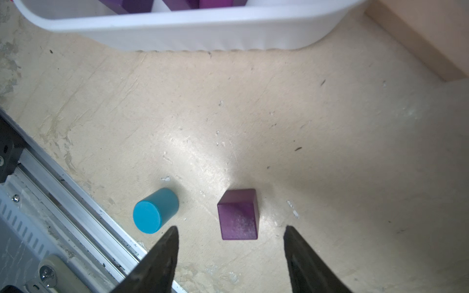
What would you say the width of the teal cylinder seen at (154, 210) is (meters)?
0.028
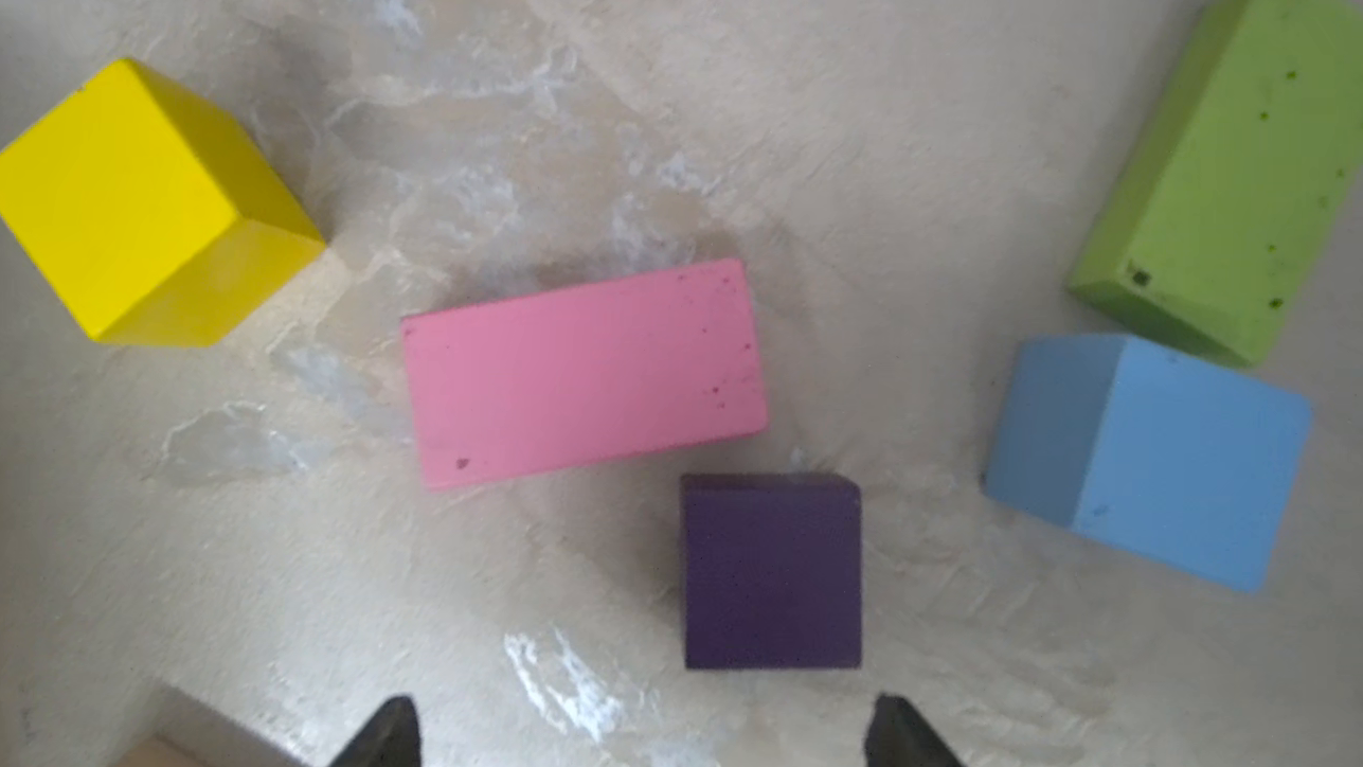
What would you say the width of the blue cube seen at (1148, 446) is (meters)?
0.029
